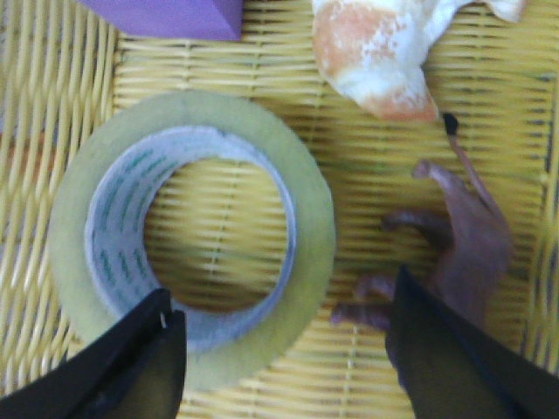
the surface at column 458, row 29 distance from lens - 209 millimetres
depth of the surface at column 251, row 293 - 208 millimetres
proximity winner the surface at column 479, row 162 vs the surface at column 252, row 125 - the surface at column 252, row 125
